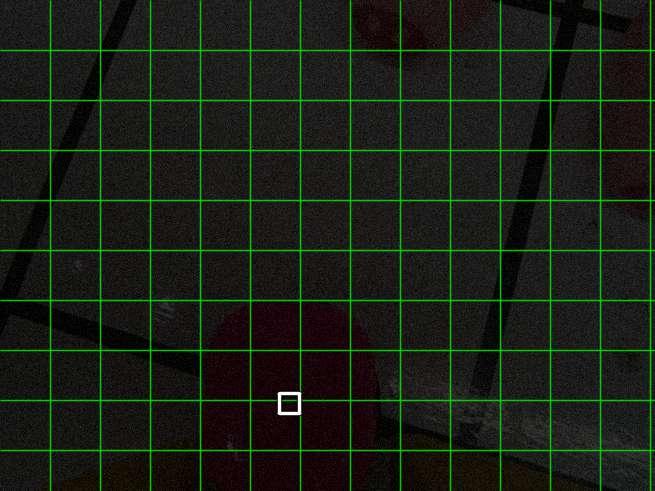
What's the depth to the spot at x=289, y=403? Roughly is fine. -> 0.07 metres.
